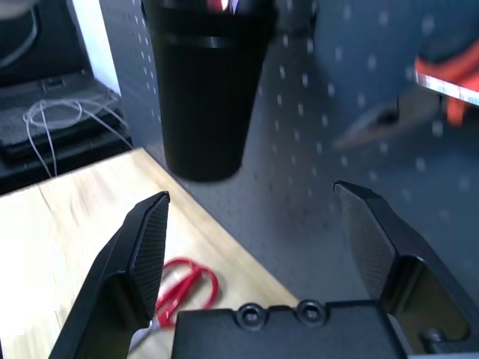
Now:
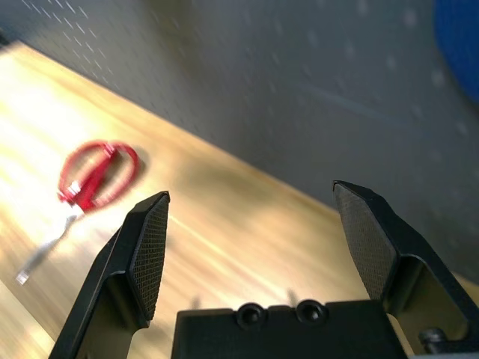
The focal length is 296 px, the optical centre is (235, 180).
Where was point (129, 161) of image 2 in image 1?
[209, 285]
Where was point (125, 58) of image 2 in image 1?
[230, 196]
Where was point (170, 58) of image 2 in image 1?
[273, 215]
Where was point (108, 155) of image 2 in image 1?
[193, 276]
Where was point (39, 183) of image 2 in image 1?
hidden
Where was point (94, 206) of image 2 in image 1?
[171, 325]
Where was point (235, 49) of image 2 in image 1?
[339, 237]
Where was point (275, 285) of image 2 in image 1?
out of view
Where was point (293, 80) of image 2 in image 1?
hidden
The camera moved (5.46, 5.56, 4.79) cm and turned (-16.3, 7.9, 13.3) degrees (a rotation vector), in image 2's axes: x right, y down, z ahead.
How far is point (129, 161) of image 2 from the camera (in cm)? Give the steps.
Same point in image 1: (209, 285)
Lens distortion: small
Without the rotation = (209, 285) rotated by (16.3, -7.9, -13.3) degrees = (185, 206)
Shift in x = 185 - 129 = 56 px
Pixels from centre = 185 - 235 = -50 px
Depth = (focal length × move right - pixels from centre × move ahead) / shift = (296 × 5.46 - (-50) × 4.79) / 56 = (1616.16 - (-239.5)) / 56 = 1855.66 / 56 = 33.1 cm
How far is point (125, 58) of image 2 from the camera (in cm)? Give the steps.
Same point in image 1: (230, 196)
Lens distortion: small
Without the rotation = (230, 196) rotated by (16.3, -7.9, -13.3) degrees = (182, 117)
Shift in y = 117 - 58 = 59 px
Pixels from centre = 117 - 180 = -63 px
Depth = (focal length × move down - pixels from centre × move ahead) / shift = (296 × 5.56 - (-63) × 4.79) / 59 = (1645.76 - (-301.77)) / 59 = 1947.53 / 59 = 33.0 cm
